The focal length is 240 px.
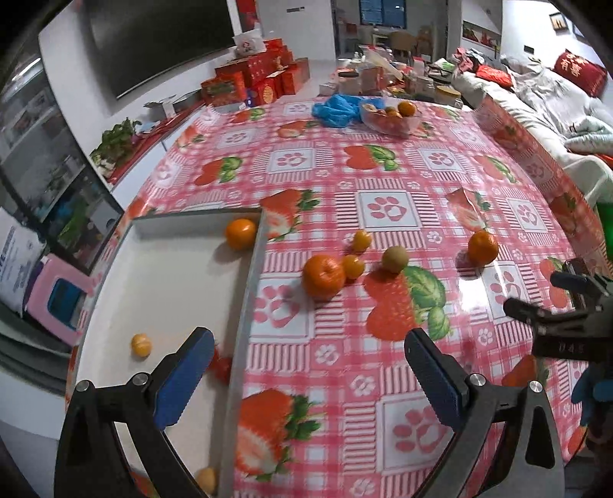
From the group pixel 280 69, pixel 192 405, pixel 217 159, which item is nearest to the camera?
pixel 192 405

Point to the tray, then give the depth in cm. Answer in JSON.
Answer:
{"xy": [245, 306], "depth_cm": 18.7}

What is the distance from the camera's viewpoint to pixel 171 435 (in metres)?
0.149

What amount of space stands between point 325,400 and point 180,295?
0.185 metres

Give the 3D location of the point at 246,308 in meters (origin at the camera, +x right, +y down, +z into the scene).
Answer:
(-0.052, 0.039, 0.190)

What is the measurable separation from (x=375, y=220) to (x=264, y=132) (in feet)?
1.066

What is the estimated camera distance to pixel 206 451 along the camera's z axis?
0.143 m

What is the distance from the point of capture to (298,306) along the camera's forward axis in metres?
0.220

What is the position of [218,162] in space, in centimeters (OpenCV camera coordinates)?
(-16.6, -18.4, 38.6)

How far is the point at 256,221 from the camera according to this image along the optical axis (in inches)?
10.07

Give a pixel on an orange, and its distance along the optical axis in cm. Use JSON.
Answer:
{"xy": [240, 234], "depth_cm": 23.8}

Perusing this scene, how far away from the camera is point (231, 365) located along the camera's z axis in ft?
0.567

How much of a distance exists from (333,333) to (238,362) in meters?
0.085

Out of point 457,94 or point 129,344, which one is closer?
point 129,344

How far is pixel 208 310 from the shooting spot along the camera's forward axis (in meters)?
0.222

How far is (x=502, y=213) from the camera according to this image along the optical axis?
10.14 inches

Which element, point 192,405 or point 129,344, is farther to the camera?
point 129,344

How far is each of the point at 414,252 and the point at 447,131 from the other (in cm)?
37.1

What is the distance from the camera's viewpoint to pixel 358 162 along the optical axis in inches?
13.28
